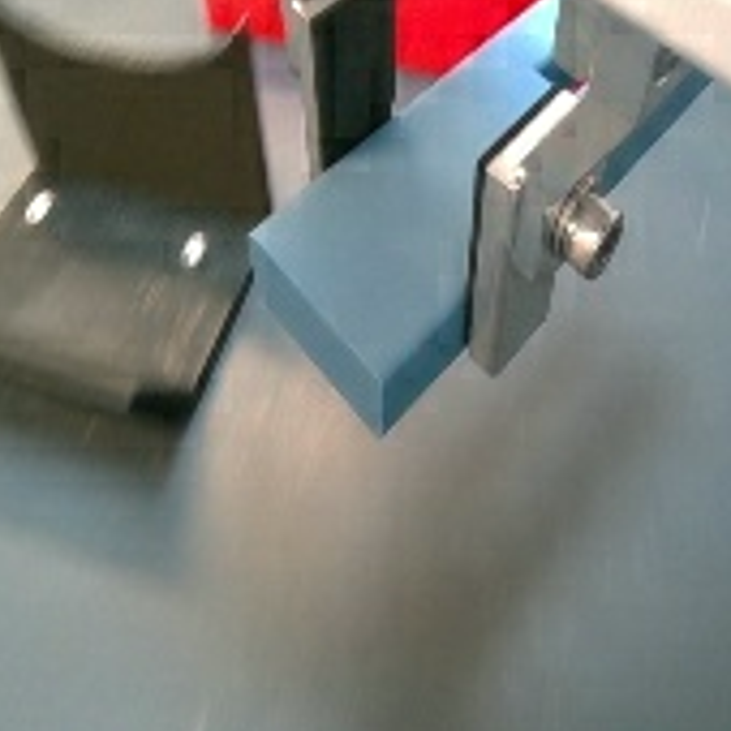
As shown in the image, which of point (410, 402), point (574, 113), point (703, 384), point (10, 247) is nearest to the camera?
point (574, 113)

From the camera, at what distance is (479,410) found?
0.25 metres

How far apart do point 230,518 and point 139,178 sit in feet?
0.44

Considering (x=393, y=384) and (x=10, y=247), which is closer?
(x=393, y=384)

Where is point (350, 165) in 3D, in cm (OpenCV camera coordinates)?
(-0.3, -3.2, 14.3)

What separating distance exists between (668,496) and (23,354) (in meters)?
0.22

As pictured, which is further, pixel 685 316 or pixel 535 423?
pixel 685 316

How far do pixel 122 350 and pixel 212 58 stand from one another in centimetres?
9.0

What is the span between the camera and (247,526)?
0.23m

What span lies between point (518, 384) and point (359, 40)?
0.467 ft

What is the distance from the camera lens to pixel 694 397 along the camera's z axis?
0.802ft

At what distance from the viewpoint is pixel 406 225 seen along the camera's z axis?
0.14 metres

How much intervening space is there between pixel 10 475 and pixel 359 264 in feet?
0.57

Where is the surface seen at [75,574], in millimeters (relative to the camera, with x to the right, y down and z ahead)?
(-95, 51, 222)

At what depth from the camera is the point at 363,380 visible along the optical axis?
4.76 inches

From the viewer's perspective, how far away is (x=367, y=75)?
0.457ft

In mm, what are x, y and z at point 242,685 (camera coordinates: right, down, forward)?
(-36, 72, 201)

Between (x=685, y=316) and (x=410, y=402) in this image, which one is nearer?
(x=410, y=402)

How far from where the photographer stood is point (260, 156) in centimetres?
27.5

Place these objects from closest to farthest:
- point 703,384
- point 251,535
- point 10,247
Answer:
1. point 251,535
2. point 703,384
3. point 10,247

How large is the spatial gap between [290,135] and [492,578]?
0.20 metres

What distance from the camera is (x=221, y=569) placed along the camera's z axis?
0.22 m

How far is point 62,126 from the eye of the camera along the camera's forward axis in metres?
0.30
